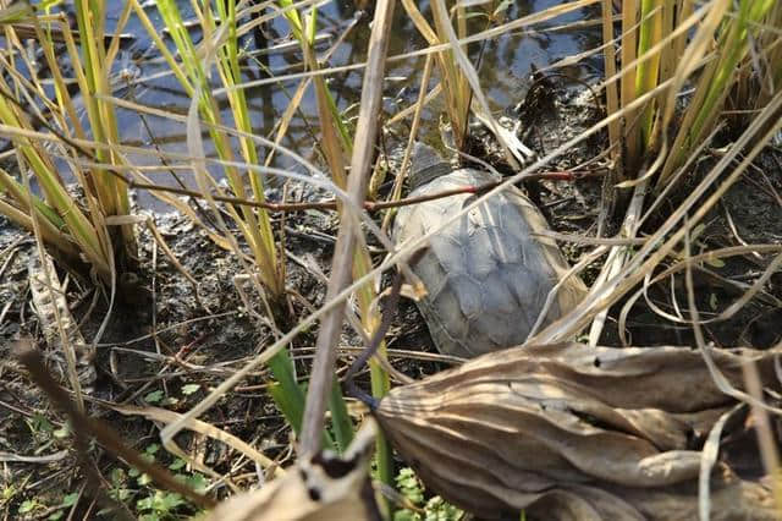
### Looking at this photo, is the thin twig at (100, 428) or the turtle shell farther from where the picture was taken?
turtle shell

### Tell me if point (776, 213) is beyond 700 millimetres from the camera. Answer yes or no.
yes

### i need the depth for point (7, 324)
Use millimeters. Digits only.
1268

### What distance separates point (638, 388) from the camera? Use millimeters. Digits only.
881

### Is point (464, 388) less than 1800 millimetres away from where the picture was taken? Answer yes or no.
yes

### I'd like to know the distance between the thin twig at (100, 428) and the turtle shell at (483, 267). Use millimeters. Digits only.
521

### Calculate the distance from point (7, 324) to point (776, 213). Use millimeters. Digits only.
795

